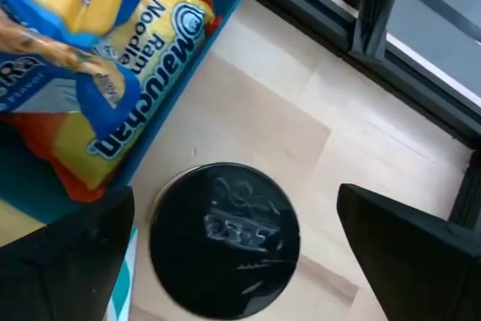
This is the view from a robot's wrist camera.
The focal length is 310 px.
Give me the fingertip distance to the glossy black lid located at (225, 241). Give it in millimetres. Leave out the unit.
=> 20
